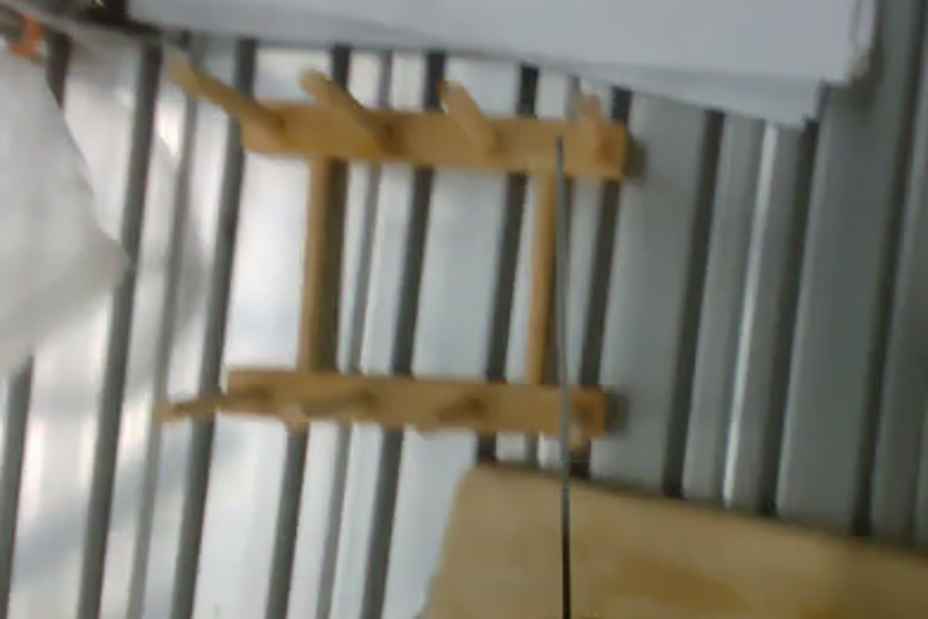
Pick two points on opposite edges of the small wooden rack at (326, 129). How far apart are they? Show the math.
Actual size ≈ 11.5 cm
Edges: (382, 423), (399, 113)
Size in the image = √((399 − 382)² + (423 − 113)²) = 310 px
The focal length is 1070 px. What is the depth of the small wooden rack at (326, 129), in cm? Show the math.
Distance = focal length × actual size / size in the image = 1070 × 11.5 / 310 = 39.7 cm
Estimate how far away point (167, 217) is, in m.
0.426
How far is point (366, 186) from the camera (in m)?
0.409
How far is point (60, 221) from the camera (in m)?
0.415
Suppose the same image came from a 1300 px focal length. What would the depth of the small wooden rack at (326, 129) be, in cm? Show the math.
Distance = focal length × actual size / size in the image = 1300 × 11.5 / 310 = 48.2 cm
